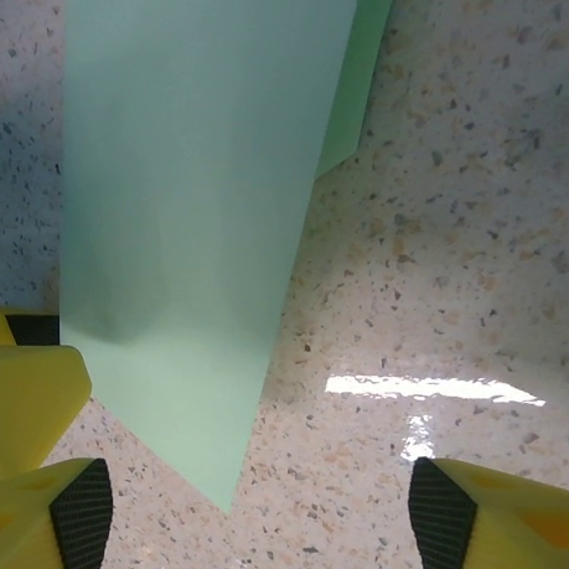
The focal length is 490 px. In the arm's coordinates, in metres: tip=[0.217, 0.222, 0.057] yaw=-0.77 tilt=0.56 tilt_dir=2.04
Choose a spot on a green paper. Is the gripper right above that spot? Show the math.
Green paper: at (197, 99)
Spot straight below the gripper: (353, 383)
Offset right in the picture ≈ -0.038 m
Offset up in the picture ≈ 0.075 m
Picture right, in the arm's axes = (cos(yaw), sin(yaw)) = (cos(-0.77), sin(-0.77)) = (0.718, -0.696)
Picture up, in the arm's axes = (-sin(yaw), cos(yaw)) = (0.696, 0.718)
Move = offset right × picture right + offset up × picture up = -0.038 × (0.718, -0.696) + 0.075 × (0.696, 0.718) = (0.025, 0.080) m
Target = tip + move = (0.217, 0.222) + (0.025, 0.080) = (0.242, 0.302) m
Length of the move = √(0.025² + 0.080²) = 0.084 m
Lined up (within 0.02 m)? 0.084 ≥ 0.02, so no
